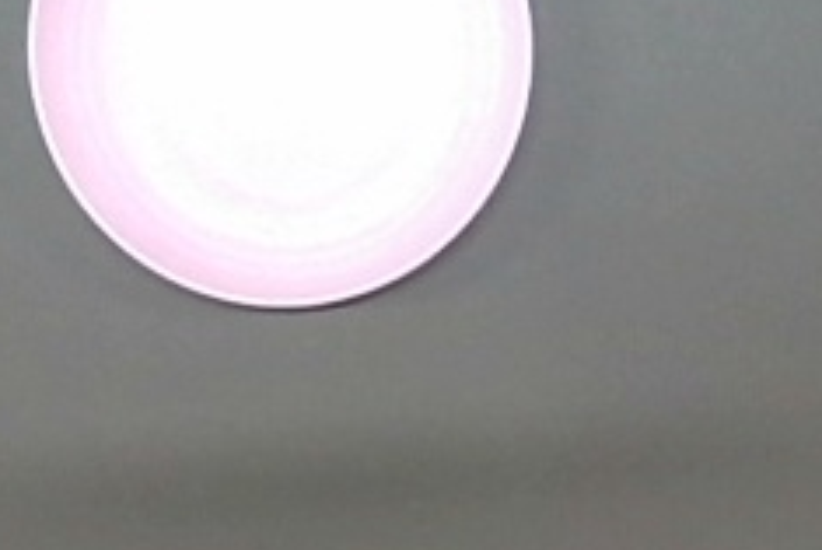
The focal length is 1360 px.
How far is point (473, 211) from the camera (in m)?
0.539
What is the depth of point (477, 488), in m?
0.583
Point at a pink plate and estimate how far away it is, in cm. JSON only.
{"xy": [281, 22], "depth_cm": 54.3}
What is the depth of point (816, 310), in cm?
57.0
